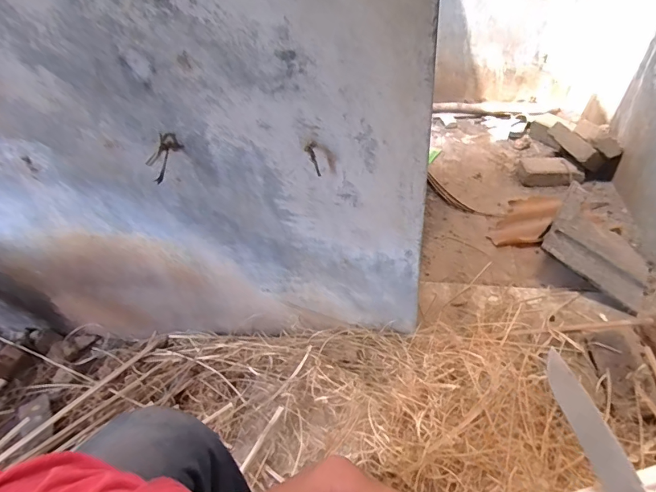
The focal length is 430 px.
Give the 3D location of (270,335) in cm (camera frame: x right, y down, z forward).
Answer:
(-13.6, 21.8, 105.5)

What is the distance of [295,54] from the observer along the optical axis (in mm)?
601

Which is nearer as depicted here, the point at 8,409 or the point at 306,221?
the point at 306,221

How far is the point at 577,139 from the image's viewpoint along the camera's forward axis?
140.8 cm

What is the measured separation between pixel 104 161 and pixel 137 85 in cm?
15.5

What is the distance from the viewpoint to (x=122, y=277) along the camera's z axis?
1045mm

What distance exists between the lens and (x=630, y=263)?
108.7cm

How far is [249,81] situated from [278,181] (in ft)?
0.591

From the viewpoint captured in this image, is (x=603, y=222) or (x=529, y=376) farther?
(x=603, y=222)

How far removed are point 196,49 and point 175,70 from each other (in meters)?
0.048

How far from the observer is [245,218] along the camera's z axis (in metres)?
0.830

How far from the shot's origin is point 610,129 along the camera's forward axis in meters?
1.419

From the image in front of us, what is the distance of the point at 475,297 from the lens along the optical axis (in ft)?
3.625

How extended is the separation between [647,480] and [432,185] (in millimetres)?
1401

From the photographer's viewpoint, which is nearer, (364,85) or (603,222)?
(364,85)

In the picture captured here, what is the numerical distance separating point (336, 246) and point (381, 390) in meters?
0.327

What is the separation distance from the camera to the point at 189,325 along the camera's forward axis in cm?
111.9

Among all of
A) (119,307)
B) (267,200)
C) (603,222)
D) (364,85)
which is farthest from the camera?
(603,222)

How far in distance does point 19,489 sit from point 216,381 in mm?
751

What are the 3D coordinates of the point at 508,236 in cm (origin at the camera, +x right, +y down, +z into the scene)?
(56.2, -3.0, 127.7)

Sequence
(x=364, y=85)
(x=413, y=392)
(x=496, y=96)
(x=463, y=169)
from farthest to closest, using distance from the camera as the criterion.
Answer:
(x=496, y=96)
(x=463, y=169)
(x=413, y=392)
(x=364, y=85)

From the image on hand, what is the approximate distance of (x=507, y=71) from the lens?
5.928 feet

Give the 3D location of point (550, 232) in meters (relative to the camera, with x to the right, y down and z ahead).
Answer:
(0.615, -0.037, 1.125)
